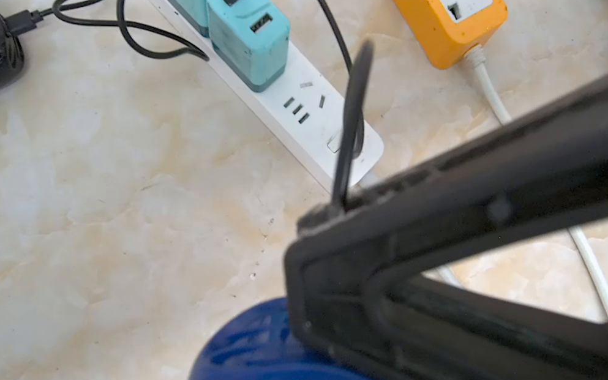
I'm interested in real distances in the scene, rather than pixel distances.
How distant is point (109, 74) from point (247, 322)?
24.2 centimetres

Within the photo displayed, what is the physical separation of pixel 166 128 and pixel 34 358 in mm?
143

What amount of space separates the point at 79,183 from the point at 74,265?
0.046 meters

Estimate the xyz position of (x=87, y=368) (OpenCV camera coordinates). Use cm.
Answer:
(-12.1, 9.5, 23.4)

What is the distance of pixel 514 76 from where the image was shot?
0.298 meters

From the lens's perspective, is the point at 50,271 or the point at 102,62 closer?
the point at 50,271

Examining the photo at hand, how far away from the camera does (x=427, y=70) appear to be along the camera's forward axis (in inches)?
11.47

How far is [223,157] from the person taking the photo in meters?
0.265

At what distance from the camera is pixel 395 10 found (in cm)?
29.8

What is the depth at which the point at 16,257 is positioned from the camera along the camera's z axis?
24.2 centimetres

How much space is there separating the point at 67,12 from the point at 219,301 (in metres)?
0.196

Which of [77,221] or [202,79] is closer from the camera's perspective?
[77,221]

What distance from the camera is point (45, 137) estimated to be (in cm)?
25.8

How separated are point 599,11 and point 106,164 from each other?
37.5 centimetres

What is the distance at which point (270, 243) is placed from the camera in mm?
257

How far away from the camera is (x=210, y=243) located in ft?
0.833

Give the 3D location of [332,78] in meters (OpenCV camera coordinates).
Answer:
(0.020, -0.070, 0.282)

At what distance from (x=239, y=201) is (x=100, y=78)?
112mm

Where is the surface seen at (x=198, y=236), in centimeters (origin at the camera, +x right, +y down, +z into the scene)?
(-6.4, 2.7, 25.4)

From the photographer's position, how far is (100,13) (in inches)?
10.90
